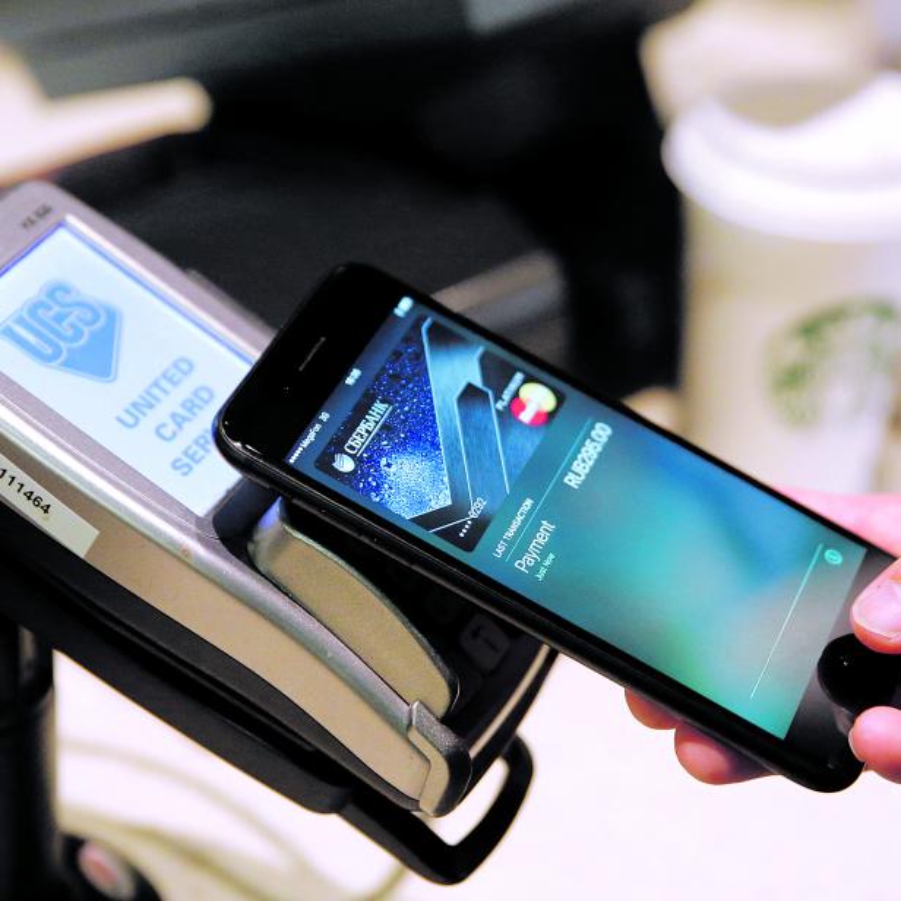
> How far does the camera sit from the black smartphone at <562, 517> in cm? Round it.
approx. 32cm
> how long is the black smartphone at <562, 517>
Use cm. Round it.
approx. 13cm
